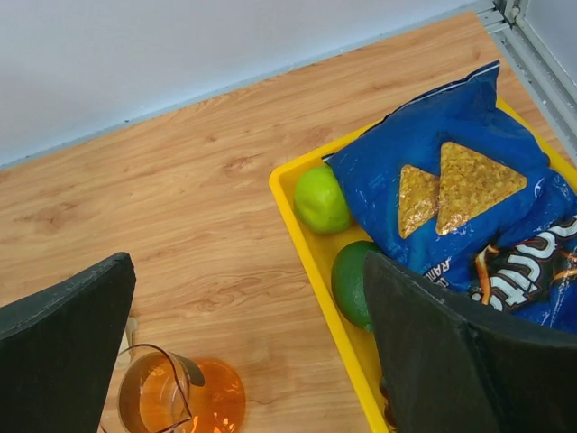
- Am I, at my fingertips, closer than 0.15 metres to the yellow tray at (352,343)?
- No.
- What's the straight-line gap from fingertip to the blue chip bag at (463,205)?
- 0.220 metres.
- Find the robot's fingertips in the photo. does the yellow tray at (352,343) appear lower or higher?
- Lower.
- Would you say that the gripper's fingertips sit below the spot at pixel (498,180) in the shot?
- Yes.
